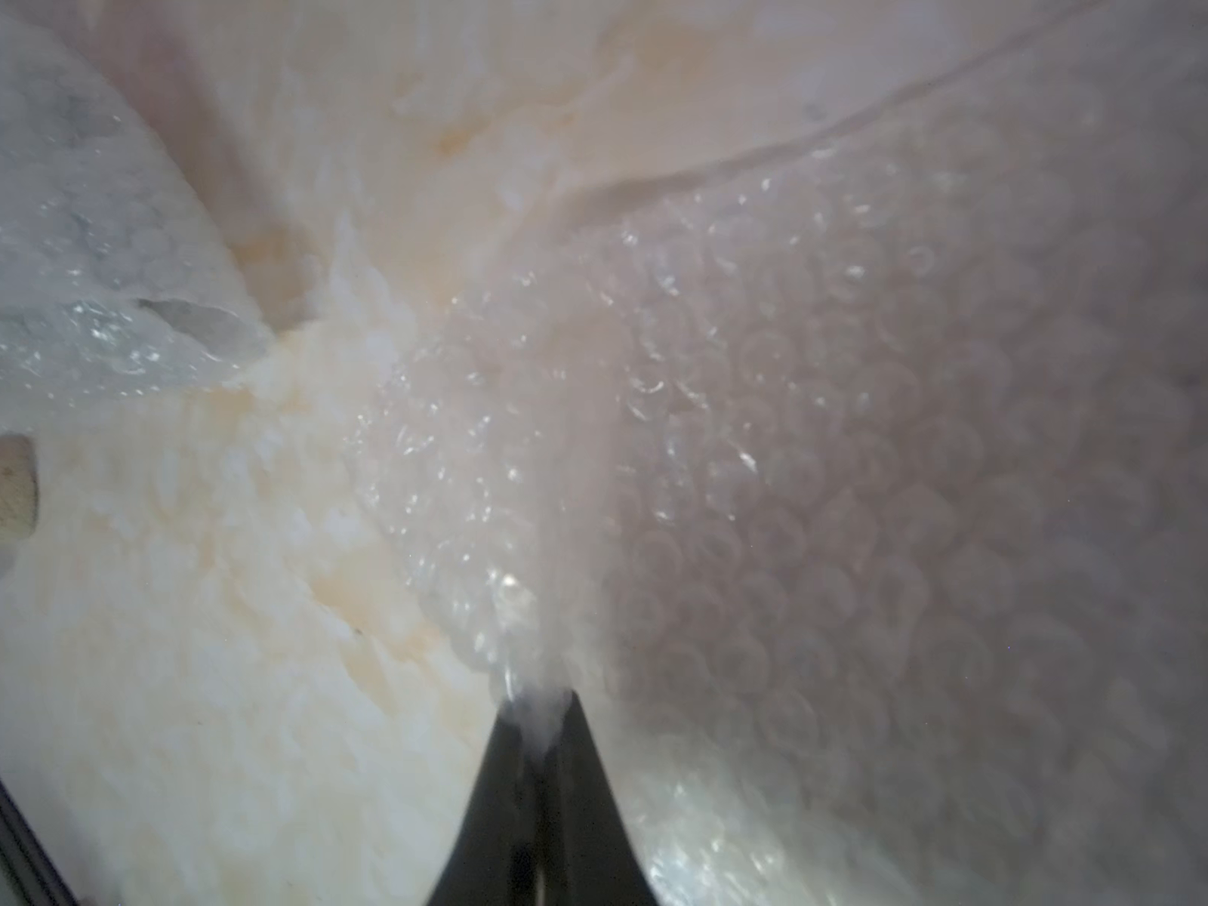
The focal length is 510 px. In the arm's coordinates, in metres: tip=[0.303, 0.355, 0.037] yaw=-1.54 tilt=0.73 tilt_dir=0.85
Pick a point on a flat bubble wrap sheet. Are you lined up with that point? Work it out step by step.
Flat bubble wrap sheet: pixel (855, 470)
Spot straight below the gripper: (600, 683)
Gap right in the image ~ 0.048 m
Gap up in the image ~ 0.046 m
Image right, in the arm's axes = (cos(yaw), sin(yaw)) = (cos(-1.54), sin(-1.54)) = (0.031, -1.000)
Image up, in the arm's axes = (-sin(yaw), cos(yaw)) = (1.000, 0.031)
Move = gap right * image right + gap up * image up = 0.048 * (0.031, -1.000) + 0.046 * (1.000, 0.031) = (0.047, -0.047) m
Target = tip + move = (0.303, 0.355) + (0.047, -0.047) = (0.350, 0.308) m
Distance to move = sqrt(0.047**2 + (-0.047)**2) = 0.066 m
Lined up (within 0.02 m)? 0.066 >= 0.02, so no
